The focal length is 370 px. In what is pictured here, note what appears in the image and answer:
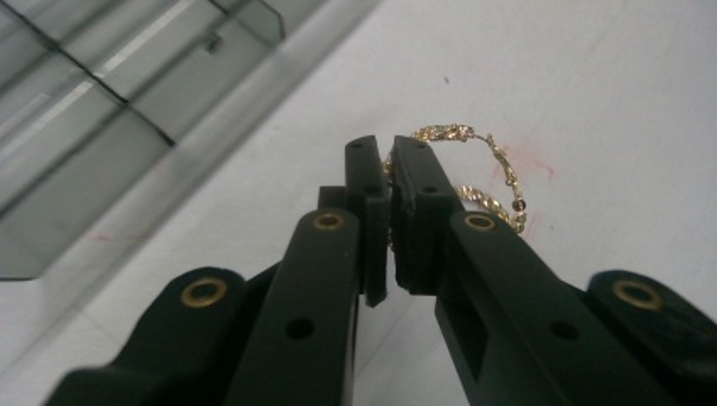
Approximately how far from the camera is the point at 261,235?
0.138 metres

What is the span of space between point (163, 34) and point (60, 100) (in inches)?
1.86

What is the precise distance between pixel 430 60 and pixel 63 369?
180 mm

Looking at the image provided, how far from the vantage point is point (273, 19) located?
15.9cm

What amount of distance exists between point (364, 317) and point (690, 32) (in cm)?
21.3

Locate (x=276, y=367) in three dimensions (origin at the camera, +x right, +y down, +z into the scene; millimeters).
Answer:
(-11, 21, 48)

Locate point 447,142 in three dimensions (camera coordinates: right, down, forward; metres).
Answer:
(0.037, -0.025, 0.153)

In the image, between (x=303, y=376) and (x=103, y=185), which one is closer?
(x=303, y=376)

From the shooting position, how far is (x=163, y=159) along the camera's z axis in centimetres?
14.1

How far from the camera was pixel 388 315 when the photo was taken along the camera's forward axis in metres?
0.134

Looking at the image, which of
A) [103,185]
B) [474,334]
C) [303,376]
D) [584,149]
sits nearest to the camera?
[303,376]

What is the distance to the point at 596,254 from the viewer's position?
0.148 metres

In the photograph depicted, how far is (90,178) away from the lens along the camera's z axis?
13.6 cm

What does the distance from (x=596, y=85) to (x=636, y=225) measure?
6.6cm

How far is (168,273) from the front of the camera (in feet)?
0.431

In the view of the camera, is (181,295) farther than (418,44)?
No

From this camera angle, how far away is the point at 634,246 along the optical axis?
0.496 feet

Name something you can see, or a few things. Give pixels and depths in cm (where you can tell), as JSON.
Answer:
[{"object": "box", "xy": [92, 119], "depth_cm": 14.1}, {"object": "hoop", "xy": [457, 132]}]
